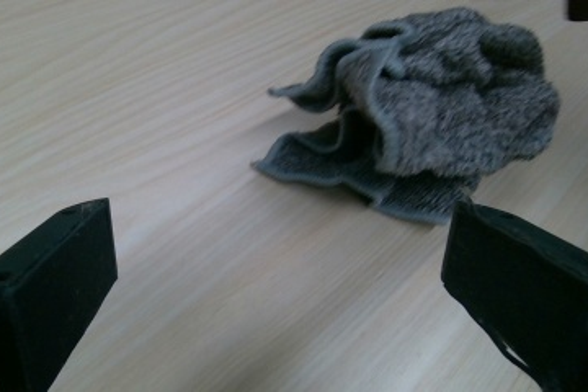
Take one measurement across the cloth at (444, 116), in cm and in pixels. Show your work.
Real span ≈ 11.8 cm
Edge pixels: (314, 75), (545, 148)
Span in pixels = √((545 − 314)² + (148 − 75)²) = 242 px
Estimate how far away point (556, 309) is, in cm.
6.2
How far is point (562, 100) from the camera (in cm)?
26.2
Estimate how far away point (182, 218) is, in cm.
17.1
